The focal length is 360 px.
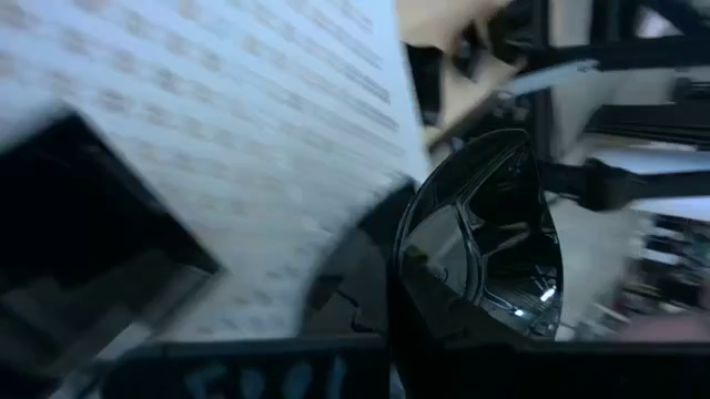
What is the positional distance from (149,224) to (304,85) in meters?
0.076

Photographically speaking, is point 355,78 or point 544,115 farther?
point 544,115

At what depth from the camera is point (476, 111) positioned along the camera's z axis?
1.745 feet

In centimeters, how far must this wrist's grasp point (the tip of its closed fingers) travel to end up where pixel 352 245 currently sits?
6.9

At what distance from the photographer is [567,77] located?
22.09 inches

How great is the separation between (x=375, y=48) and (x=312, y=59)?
0.120 feet

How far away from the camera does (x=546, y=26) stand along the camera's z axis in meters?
0.608

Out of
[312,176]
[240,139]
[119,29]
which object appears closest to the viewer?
[119,29]

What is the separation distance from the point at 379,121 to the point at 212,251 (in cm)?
9.6

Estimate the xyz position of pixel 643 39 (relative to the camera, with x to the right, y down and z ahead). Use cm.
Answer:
(39.7, -22.8, 49.4)

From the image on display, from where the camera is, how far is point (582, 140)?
135.09 inches

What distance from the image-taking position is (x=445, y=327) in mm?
63

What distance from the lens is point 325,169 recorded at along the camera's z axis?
15.7 centimetres

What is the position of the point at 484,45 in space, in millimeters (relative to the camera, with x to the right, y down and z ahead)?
(175, -218, 495)

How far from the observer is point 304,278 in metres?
0.161

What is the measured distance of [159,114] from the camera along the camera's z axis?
0.107 meters

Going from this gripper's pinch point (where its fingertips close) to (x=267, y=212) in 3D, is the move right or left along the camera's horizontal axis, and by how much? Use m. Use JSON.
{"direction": "left", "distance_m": 0.046}

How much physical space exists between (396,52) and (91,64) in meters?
0.124

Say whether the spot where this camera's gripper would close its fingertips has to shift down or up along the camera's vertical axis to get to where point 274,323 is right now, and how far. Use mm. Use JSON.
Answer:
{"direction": "down", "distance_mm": 32}

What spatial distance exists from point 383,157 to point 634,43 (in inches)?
21.02

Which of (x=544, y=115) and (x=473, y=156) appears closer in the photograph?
(x=473, y=156)

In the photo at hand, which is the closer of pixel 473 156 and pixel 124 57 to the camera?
pixel 124 57

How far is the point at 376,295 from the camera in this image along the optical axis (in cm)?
7.5

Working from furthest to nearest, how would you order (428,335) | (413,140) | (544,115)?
(544,115) > (413,140) > (428,335)

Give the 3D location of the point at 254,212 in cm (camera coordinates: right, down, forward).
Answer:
(-3.9, 0.4, 13.7)

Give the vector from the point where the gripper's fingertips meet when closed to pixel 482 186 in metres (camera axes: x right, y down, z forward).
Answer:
(0.035, -0.025, 0.022)

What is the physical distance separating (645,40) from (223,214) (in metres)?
0.618
